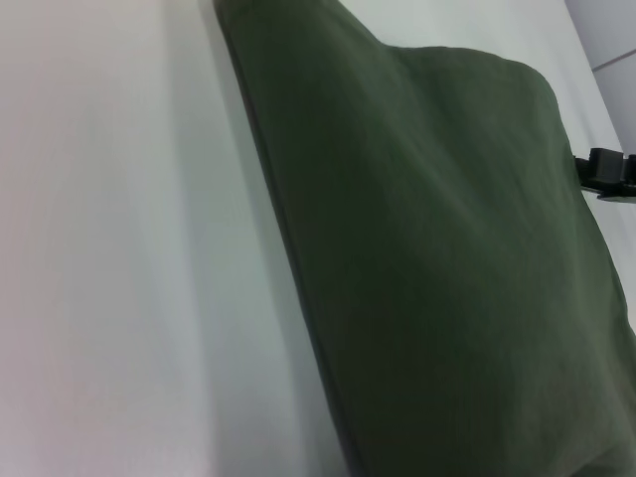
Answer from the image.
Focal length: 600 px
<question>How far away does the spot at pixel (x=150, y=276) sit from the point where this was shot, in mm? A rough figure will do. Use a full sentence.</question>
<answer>The camera's distance to the spot at pixel (x=150, y=276) comes out to 157 millimetres.</answer>
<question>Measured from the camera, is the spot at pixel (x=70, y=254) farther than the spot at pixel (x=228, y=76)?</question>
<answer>no</answer>
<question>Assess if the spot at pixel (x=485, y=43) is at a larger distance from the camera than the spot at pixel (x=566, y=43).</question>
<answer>no</answer>
